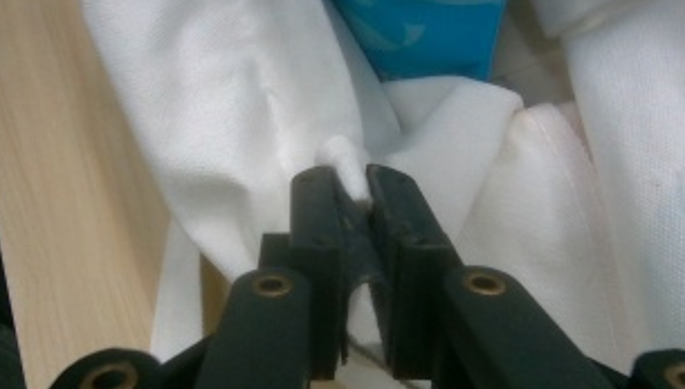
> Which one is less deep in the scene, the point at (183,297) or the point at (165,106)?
The point at (165,106)
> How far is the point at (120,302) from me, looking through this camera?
181 millimetres
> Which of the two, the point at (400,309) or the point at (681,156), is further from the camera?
The point at (681,156)
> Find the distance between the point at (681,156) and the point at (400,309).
84 millimetres
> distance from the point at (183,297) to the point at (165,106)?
82 millimetres
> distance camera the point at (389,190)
97 millimetres
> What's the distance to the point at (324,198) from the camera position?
94 millimetres
